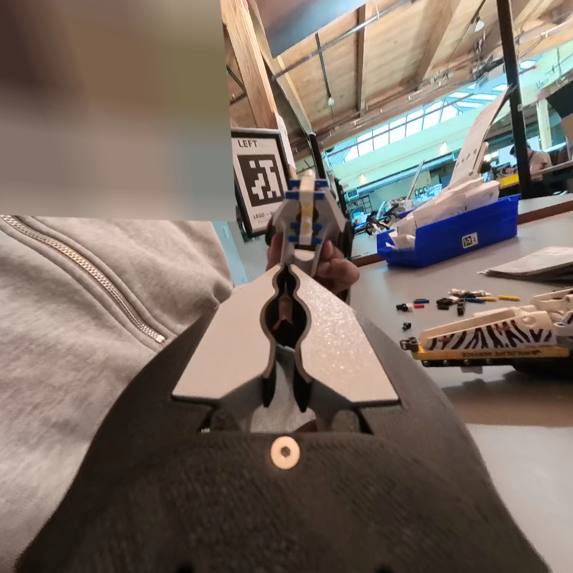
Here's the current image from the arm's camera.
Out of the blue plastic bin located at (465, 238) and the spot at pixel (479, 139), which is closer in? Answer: The blue plastic bin located at (465, 238), it seems.
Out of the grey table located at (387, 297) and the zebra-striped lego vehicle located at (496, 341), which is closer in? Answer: The zebra-striped lego vehicle, it seems.
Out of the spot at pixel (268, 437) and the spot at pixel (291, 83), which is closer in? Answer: The spot at pixel (268, 437), it seems.
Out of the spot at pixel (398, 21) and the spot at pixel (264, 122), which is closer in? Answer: The spot at pixel (264, 122), it seems.
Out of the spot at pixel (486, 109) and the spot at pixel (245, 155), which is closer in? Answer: The spot at pixel (245, 155), it seems.
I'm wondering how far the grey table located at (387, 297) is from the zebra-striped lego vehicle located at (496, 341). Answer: Just about 30.1 cm.
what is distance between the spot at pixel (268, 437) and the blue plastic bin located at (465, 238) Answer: Best guess: 73.1 cm.
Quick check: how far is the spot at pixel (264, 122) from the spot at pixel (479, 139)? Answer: About 156.3 cm apart.
